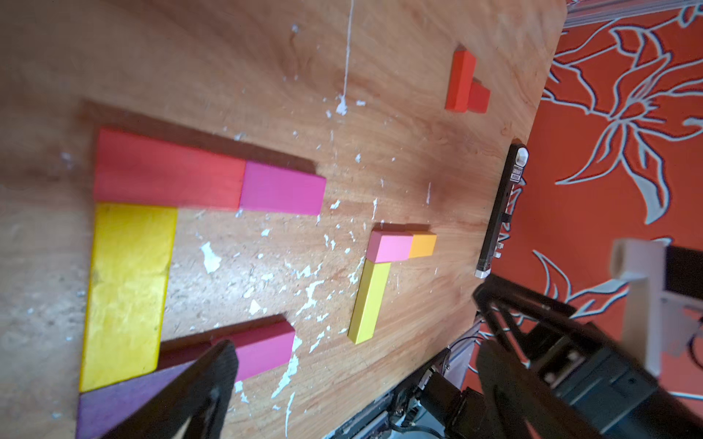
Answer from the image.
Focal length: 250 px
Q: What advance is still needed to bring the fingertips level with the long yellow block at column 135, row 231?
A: about 1.5in
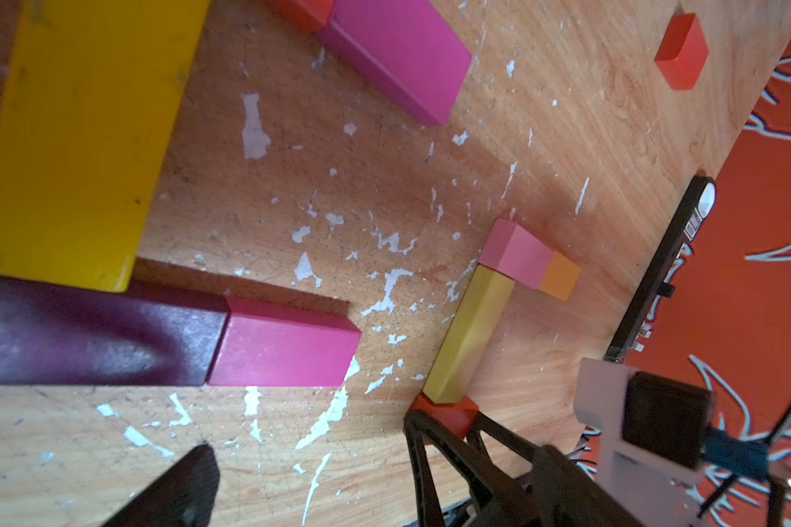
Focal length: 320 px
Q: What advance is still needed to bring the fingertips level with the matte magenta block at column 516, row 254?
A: about 4.8in
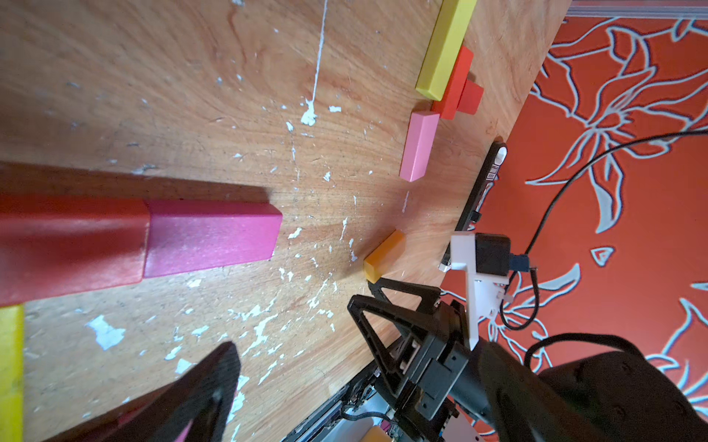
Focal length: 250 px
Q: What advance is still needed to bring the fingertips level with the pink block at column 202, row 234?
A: about 1.3in
